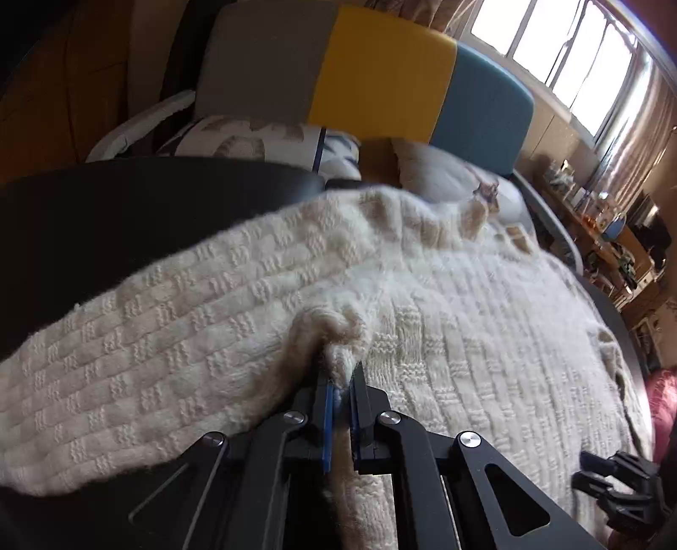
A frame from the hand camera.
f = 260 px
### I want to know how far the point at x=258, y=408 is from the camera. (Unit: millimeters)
~106 mm

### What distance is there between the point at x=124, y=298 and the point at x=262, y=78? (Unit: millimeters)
~741 mm

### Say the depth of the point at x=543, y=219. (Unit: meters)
~0.621 m

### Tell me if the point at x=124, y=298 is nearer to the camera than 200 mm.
Yes

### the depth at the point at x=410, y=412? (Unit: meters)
~0.121 m

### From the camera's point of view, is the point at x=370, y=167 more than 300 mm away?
Yes

